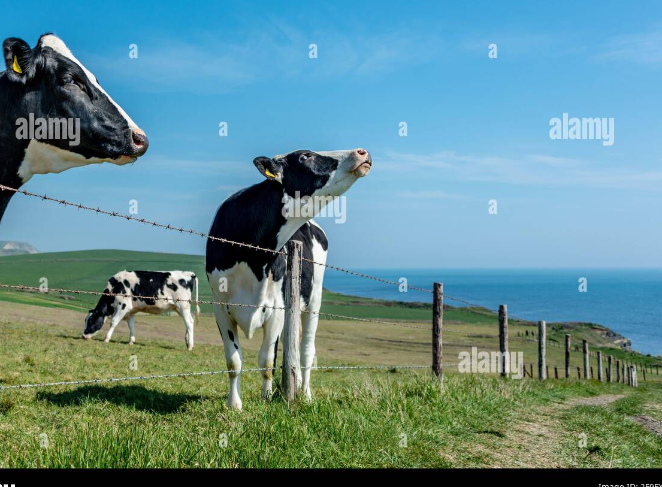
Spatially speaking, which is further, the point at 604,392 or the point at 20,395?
the point at 604,392

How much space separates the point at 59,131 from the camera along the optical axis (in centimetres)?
418

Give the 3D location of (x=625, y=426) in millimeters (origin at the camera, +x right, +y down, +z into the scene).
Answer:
(3964, 2464, 8260)

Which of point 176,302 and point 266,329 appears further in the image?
point 176,302

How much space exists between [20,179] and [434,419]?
4789 millimetres

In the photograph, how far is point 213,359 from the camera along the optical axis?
564 inches

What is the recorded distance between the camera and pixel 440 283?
9.22m

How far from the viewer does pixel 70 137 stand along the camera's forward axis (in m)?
4.19

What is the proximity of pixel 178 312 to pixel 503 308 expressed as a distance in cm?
977

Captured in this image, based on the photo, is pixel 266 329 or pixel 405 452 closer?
pixel 405 452

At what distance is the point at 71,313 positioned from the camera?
24.8 meters

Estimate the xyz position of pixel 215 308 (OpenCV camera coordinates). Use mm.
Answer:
(-1356, 765, 7018)

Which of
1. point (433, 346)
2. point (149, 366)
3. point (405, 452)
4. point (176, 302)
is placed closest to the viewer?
point (405, 452)

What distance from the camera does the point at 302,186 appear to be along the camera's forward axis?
276 inches

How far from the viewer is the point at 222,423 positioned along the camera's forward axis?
18.1 ft

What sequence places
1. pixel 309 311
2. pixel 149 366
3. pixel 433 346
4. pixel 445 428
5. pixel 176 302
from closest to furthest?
1. pixel 445 428
2. pixel 309 311
3. pixel 433 346
4. pixel 149 366
5. pixel 176 302

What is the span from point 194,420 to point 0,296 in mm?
32444

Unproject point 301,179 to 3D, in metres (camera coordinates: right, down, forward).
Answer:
(-0.35, -0.75, 7.03)

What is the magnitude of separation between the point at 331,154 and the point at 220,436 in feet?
11.6

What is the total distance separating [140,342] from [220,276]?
37.4 ft

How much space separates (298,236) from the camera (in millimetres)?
8630

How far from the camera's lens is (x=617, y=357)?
47.7 m

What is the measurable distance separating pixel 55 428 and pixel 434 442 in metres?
3.60
